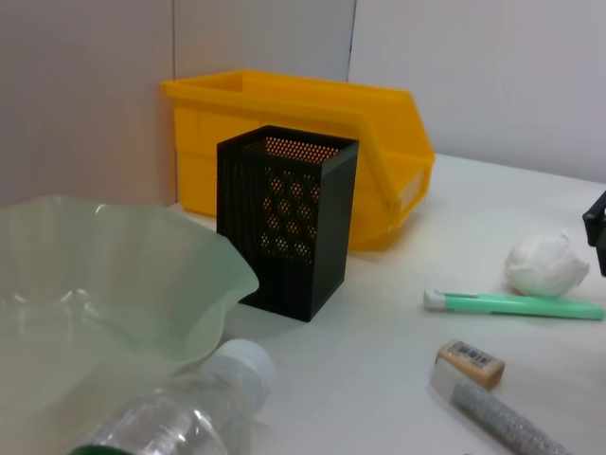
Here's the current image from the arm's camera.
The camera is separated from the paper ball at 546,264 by 40.0 cm.
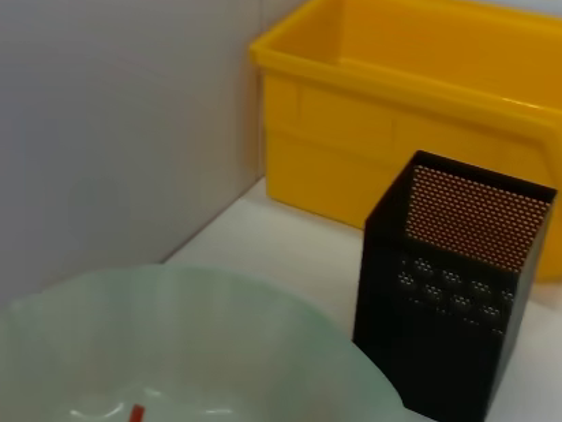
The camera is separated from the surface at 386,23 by 58.8 cm.
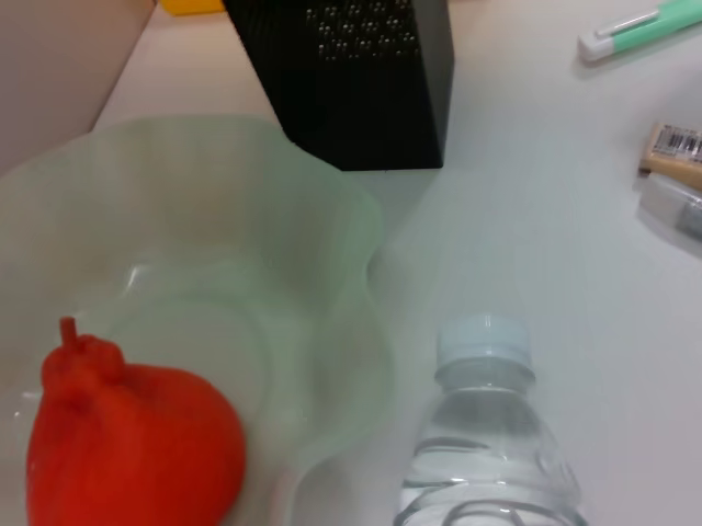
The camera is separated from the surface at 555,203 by 29.2 cm.
